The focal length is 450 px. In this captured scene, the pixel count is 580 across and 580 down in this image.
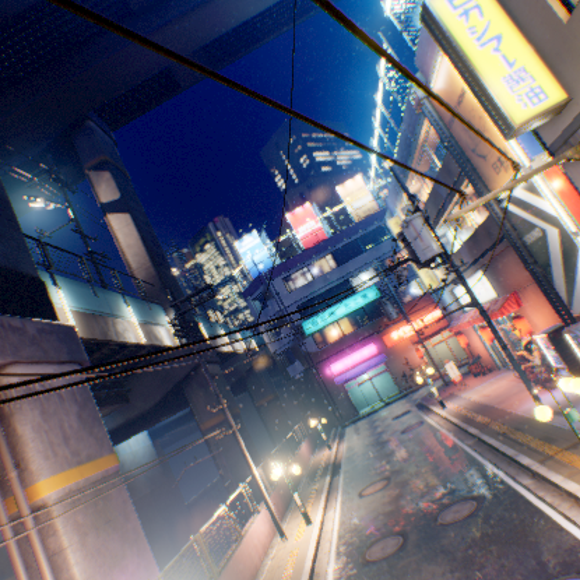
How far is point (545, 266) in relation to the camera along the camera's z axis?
14.6m

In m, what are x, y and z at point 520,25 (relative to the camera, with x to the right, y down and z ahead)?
(3.37, -3.86, 6.57)

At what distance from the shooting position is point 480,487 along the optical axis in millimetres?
12000

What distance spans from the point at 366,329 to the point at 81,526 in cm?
3309

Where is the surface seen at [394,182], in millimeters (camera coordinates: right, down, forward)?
(6189, -6350, 26484)

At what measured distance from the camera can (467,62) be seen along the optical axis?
6.69 meters

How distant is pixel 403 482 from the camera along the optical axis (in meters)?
15.7

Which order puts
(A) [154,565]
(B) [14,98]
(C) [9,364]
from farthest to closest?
(B) [14,98]
(A) [154,565]
(C) [9,364]

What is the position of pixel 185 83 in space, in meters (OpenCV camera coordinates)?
(-7.08, -13.95, 30.14)

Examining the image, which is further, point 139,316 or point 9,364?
point 139,316

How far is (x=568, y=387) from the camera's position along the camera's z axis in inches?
330

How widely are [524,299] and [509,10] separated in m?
13.6

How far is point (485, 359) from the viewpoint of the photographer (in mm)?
27479

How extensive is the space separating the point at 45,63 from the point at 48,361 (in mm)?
19983

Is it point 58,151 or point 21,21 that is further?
point 58,151

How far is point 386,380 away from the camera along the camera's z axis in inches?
1705

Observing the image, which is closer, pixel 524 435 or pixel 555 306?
pixel 524 435

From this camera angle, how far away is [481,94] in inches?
265

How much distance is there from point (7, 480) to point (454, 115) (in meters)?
11.4

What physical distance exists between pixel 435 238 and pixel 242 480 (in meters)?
15.4

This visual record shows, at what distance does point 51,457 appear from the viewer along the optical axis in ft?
33.8

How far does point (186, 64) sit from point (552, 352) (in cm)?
1737

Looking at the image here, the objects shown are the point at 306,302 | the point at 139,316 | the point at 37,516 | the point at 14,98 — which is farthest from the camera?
the point at 306,302
